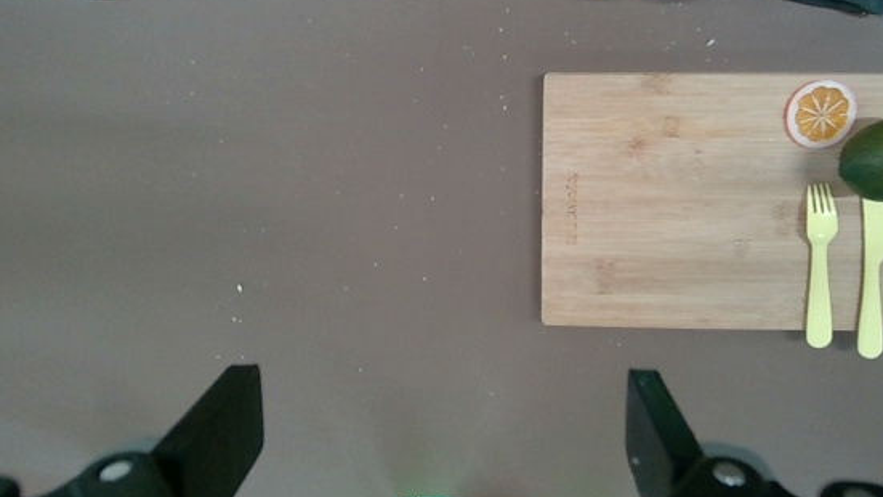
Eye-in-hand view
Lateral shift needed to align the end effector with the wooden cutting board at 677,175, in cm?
Right: 17.7 cm
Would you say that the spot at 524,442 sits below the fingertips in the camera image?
Yes
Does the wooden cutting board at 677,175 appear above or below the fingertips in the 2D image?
Above
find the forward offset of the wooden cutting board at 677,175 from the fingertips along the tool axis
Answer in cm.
37.9 cm
